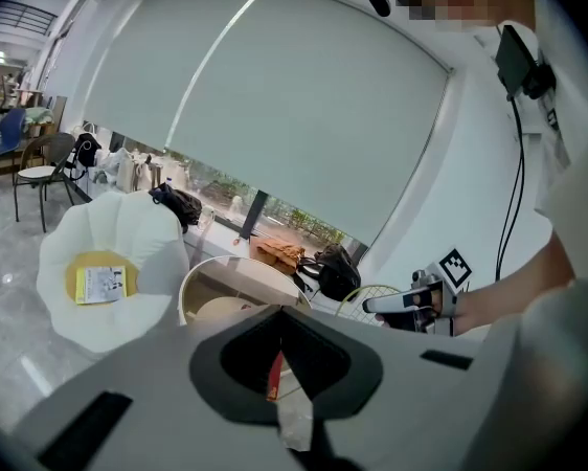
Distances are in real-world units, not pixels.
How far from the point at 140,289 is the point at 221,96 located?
49.15 inches

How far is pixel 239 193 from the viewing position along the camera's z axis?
4.846ft

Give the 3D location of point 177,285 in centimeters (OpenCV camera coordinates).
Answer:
(-48.8, 21.5, 55.0)

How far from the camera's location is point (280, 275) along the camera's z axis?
0.896m

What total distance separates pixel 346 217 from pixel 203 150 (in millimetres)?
1097

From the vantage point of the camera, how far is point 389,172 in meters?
0.981

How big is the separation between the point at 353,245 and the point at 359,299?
0.477m

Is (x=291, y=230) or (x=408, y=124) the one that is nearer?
(x=408, y=124)

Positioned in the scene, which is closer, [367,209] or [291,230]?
[367,209]

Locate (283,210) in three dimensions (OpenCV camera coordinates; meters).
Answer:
(-0.096, -0.218, 1.377)

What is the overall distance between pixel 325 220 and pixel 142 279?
1.116m

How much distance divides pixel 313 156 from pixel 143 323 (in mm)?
1208

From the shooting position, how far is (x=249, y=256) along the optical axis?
3.292 feet

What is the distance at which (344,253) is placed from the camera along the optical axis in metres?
1.099

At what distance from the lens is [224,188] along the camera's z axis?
147.1cm

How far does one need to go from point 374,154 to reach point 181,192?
1.343m

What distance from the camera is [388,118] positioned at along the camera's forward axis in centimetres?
85.7

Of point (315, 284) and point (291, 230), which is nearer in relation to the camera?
point (315, 284)

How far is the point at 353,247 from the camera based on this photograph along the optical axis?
135.2 centimetres

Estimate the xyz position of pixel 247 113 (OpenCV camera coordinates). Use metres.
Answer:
(-0.286, -0.786, 0.832)

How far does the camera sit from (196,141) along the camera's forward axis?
2.872 feet
